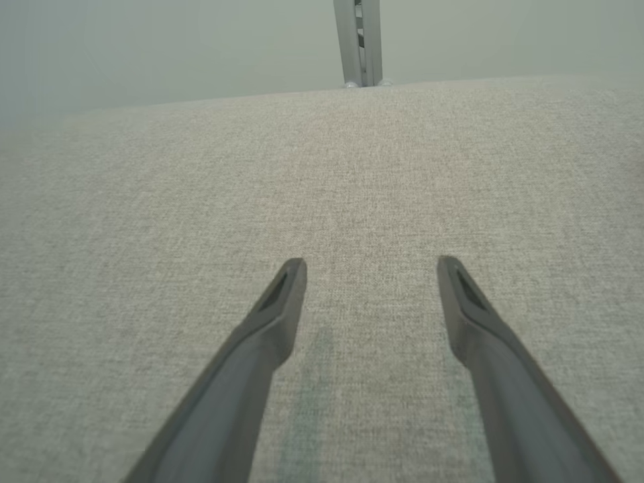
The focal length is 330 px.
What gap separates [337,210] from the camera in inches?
6.75

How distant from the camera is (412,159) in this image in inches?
7.59

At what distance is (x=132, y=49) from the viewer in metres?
0.677

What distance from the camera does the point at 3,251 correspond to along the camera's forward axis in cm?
20.0

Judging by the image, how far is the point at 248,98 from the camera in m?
0.330

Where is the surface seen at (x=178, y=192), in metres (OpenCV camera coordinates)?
(-0.085, -0.029, 0.208)

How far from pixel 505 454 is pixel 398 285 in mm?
79

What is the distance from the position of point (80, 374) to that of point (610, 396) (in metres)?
0.188

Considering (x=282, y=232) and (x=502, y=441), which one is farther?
(x=282, y=232)

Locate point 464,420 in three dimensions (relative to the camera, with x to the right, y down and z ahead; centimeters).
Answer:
(4.4, 5.6, 9.8)

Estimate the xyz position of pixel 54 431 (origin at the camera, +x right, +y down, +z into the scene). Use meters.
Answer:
(-0.094, 0.067, 0.122)

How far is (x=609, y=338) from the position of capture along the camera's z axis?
105mm

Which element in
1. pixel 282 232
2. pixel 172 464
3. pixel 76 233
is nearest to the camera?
pixel 172 464

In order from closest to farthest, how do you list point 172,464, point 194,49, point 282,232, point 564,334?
1. point 172,464
2. point 564,334
3. point 282,232
4. point 194,49

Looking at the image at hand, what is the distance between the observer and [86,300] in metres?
0.160

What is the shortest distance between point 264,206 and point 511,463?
0.509 feet

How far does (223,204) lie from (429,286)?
0.122 meters

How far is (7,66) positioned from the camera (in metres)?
0.736

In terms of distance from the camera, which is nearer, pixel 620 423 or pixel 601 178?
pixel 620 423

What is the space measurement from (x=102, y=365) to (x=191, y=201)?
96 millimetres

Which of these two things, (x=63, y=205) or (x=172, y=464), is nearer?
(x=172, y=464)

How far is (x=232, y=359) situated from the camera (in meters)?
0.073

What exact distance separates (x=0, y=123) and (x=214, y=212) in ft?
3.317
